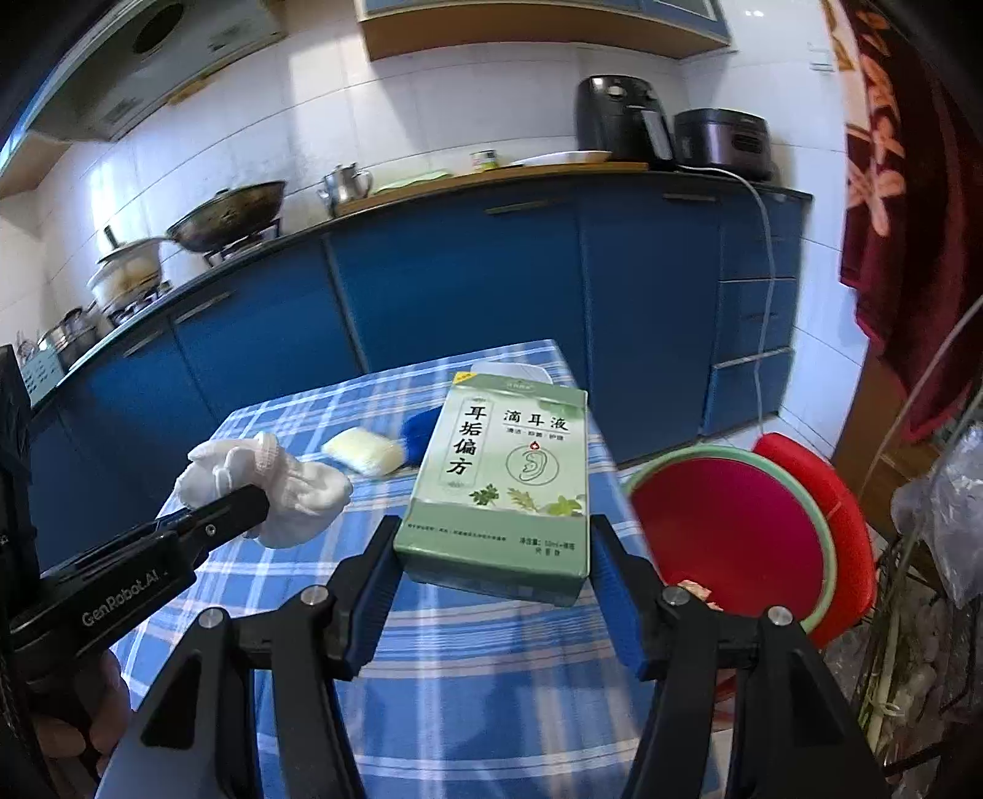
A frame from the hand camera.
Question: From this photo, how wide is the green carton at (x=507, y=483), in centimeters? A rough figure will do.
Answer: 5

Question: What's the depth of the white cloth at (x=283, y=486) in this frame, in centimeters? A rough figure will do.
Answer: 16

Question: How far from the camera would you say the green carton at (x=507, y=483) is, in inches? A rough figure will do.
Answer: 5

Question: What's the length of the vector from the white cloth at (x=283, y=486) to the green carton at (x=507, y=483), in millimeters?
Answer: 117

